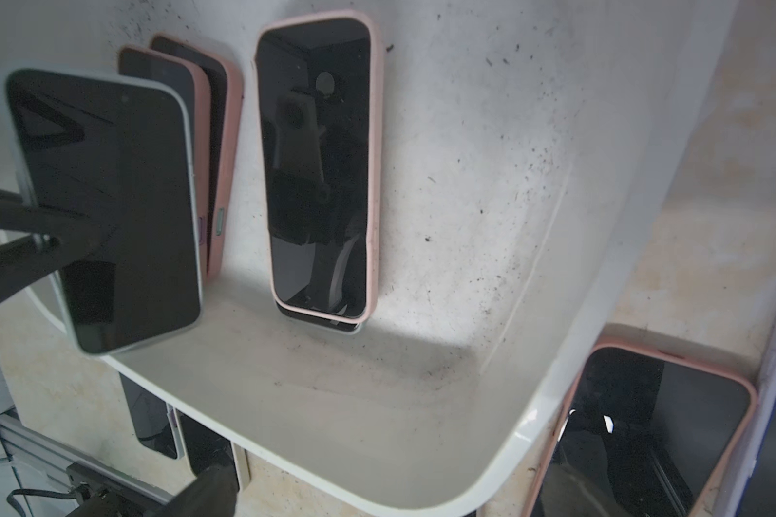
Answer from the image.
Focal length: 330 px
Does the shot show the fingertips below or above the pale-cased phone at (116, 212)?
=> below
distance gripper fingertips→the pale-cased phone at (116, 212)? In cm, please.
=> 19.0 cm
